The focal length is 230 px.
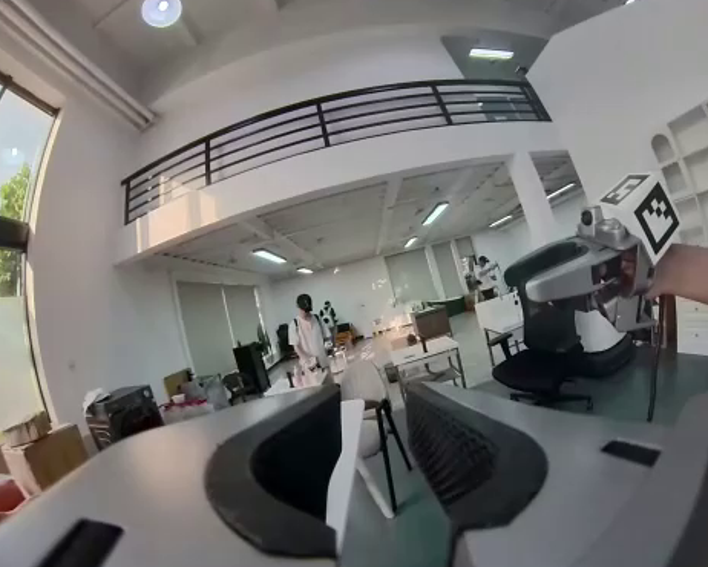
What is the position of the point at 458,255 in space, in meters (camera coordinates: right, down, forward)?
(2.701, -0.722, 5.579)

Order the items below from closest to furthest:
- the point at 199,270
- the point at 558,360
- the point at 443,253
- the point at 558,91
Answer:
1. the point at 558,360
2. the point at 558,91
3. the point at 199,270
4. the point at 443,253

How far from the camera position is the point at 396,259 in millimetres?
5954

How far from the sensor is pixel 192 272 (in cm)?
415.1

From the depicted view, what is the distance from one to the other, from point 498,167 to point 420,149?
1737mm

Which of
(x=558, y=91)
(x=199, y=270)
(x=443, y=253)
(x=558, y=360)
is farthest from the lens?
(x=443, y=253)

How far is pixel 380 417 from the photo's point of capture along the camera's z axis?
1.172 m

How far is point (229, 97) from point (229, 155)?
3.567 feet

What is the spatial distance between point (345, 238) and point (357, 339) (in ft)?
8.930

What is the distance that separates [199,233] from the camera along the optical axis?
2500 mm

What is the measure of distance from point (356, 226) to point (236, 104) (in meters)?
2.835

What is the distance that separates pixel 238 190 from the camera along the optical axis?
2.290 m

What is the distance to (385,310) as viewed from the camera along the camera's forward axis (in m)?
5.959

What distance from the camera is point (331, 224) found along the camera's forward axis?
398.9 cm

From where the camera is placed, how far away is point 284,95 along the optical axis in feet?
8.278

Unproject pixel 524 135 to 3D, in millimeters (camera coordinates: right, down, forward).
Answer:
(2160, -1886, 2180)

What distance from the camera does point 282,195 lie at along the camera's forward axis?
2.272 metres

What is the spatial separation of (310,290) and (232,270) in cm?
212.3

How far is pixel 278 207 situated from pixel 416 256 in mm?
4161

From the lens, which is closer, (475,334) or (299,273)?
(475,334)

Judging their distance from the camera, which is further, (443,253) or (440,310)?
(443,253)

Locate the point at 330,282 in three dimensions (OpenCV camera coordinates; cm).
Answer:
(-63.6, -1.8, 615.5)

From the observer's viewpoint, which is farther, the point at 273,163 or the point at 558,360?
the point at 273,163
